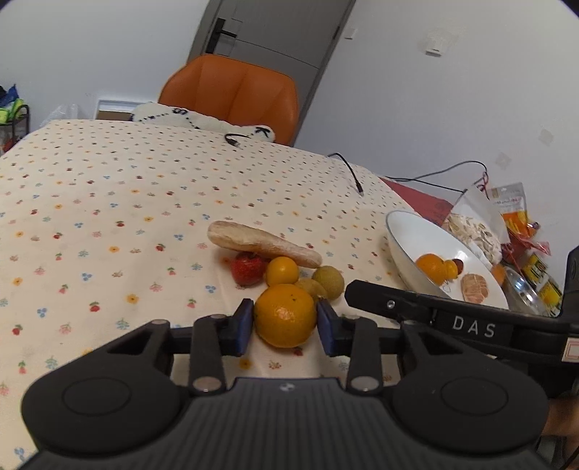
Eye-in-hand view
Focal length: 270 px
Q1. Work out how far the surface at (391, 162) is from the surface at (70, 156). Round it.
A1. 48 inches.

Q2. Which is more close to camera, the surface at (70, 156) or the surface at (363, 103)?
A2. The surface at (70, 156).

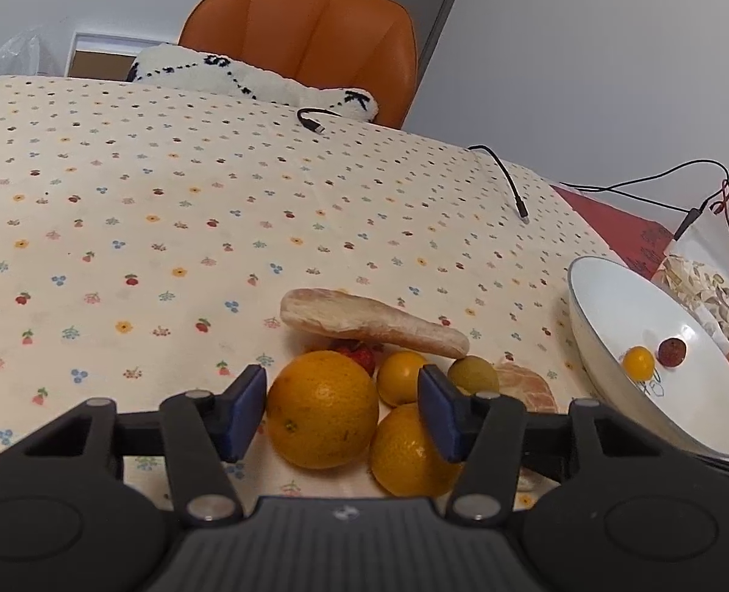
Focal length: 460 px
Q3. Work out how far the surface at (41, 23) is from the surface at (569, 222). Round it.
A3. 68 inches.

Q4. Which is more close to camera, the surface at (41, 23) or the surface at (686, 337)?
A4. The surface at (686, 337).

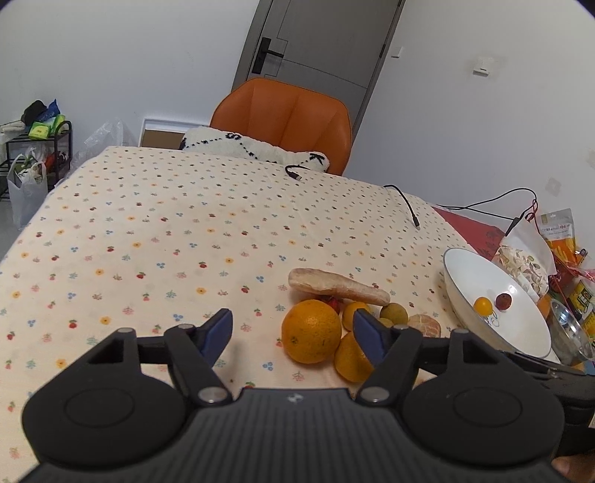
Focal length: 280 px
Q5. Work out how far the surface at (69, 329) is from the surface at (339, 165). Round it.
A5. 33 inches.

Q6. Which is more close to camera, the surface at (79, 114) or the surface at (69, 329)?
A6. The surface at (69, 329).

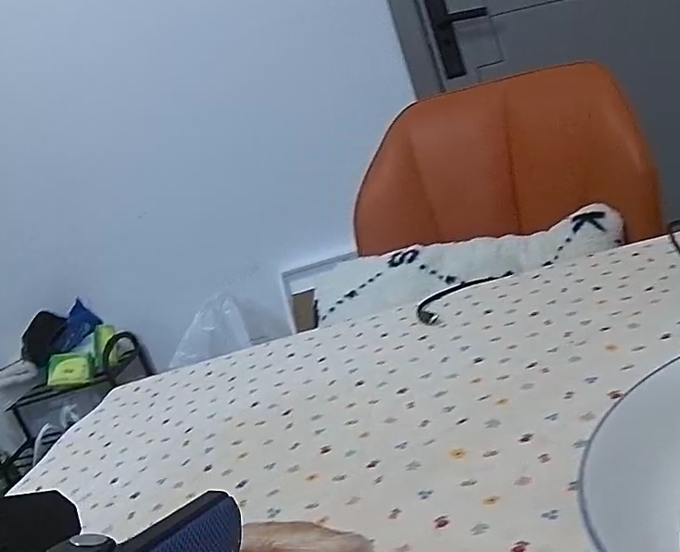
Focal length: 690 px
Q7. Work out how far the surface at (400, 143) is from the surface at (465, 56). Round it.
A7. 29 inches.

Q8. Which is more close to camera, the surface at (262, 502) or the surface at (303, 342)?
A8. The surface at (262, 502).

